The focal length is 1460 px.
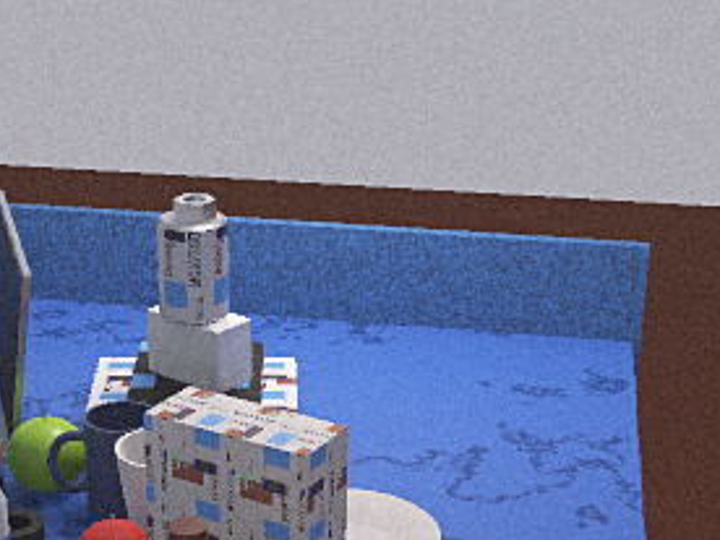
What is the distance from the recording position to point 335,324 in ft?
6.405

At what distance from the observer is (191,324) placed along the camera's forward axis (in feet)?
5.040

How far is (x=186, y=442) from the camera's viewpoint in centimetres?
120.4

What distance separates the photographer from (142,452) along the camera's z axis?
1.401 metres

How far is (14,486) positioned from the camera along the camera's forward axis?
1.490 metres

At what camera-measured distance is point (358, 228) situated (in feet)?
6.315

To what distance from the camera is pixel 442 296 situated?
1933 millimetres
